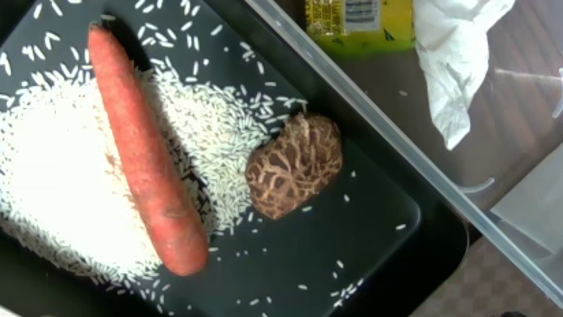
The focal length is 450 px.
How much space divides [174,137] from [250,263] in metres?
0.093

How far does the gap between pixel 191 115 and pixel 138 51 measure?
0.042 meters

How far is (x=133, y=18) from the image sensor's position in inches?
8.78

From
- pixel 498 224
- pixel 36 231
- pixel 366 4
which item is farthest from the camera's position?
pixel 498 224

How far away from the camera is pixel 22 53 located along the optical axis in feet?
0.716

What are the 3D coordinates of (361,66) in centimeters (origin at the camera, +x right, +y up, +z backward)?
(4.5, 5.2, -25.4)

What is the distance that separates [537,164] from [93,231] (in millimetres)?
281

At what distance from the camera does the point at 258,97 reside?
247 millimetres

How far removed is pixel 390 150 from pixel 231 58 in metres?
0.102

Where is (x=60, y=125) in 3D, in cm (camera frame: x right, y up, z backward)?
(-11.5, 1.7, -23.1)

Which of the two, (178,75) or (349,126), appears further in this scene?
(349,126)

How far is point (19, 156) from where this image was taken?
0.761ft

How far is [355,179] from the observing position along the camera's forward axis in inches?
10.79

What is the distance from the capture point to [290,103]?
251 mm

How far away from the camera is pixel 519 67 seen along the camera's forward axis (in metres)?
0.272

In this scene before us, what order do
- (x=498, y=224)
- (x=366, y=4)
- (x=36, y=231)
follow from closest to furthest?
(x=366, y=4), (x=36, y=231), (x=498, y=224)

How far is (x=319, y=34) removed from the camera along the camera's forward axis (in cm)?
22.7

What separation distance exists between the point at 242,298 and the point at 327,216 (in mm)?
77

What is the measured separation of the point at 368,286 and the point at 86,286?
0.588ft

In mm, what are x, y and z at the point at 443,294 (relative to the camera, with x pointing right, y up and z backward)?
(117, -98, -316)

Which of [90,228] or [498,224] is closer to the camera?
[90,228]

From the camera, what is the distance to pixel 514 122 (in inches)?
11.15
